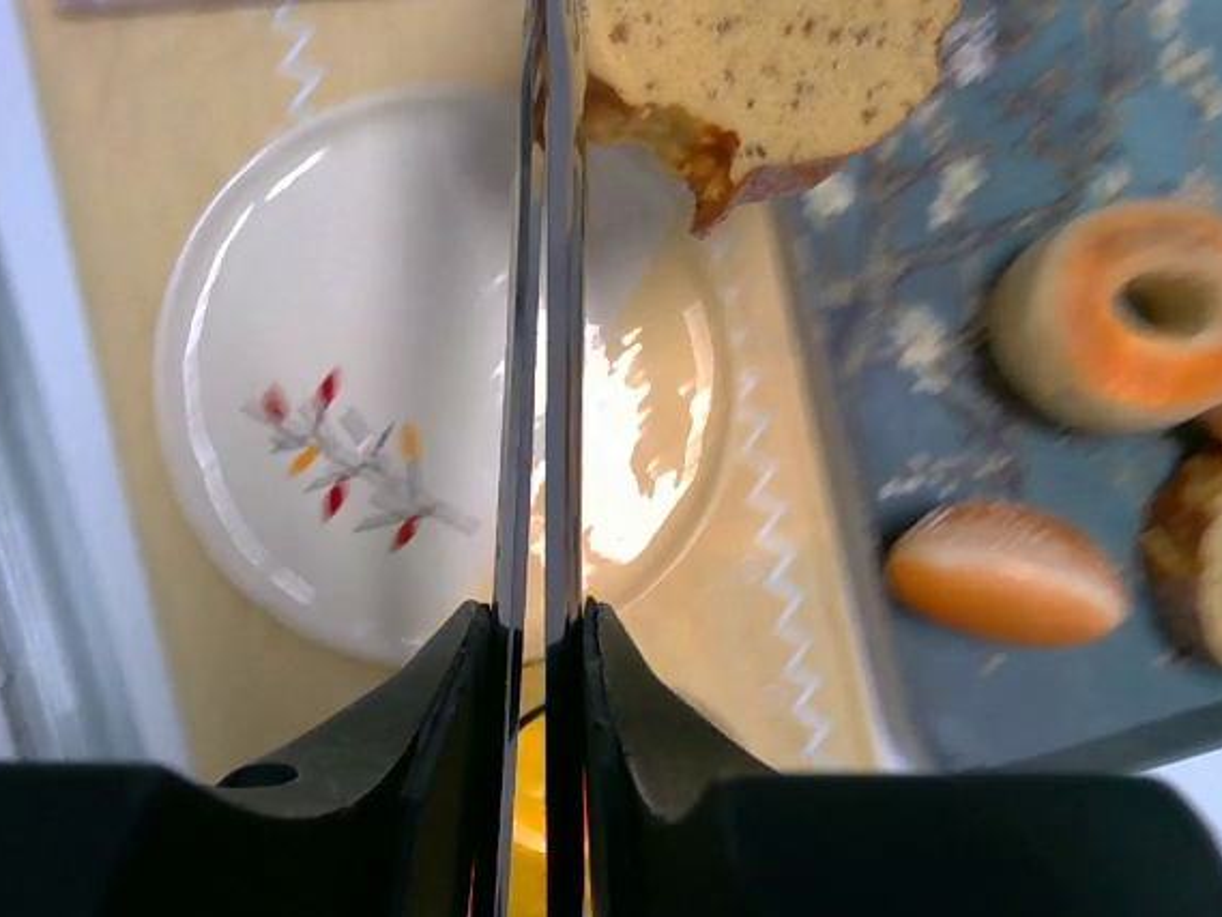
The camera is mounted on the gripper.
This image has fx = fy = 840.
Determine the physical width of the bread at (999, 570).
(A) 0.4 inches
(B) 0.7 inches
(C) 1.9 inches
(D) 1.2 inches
C

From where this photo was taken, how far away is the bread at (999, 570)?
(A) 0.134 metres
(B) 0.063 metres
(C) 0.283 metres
C

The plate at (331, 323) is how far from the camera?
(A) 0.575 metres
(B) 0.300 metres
B

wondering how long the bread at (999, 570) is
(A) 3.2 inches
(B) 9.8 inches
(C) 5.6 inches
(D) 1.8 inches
A

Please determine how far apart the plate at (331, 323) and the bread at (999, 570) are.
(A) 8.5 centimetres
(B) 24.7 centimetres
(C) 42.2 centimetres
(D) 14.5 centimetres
B

